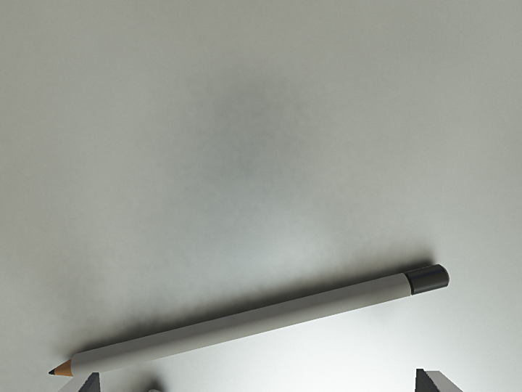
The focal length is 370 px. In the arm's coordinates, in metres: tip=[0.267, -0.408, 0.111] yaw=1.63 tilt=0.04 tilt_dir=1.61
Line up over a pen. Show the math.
Pen: pixel (254, 321)
Spot straight below the gripper: (256, 353)
Gap right in the picture ≈ 0.000 m
Gap up in the picture ≈ 0.016 m
Picture right, in the arm's axes = (cos(yaw), sin(yaw)) = (cos(1.63), sin(1.63)) = (-0.059, 0.998)
Picture up, in the arm's axes = (-sin(yaw), cos(yaw)) = (-0.998, -0.059)
Move = gap right × picture right + gap up × picture up = 0.000 × (-0.059, 0.998) + 0.016 × (-0.998, -0.059) = (-0.016, -0.001) m
New position = tip + move = (0.267, -0.408) + (-0.016, -0.001) = (0.251, -0.409) m
Distance to move = √((-0.016)² + (-0.001)²) = 0.016 m
Lined up before moving (within 0.02 m)? 0.016 < 0.02, so yes
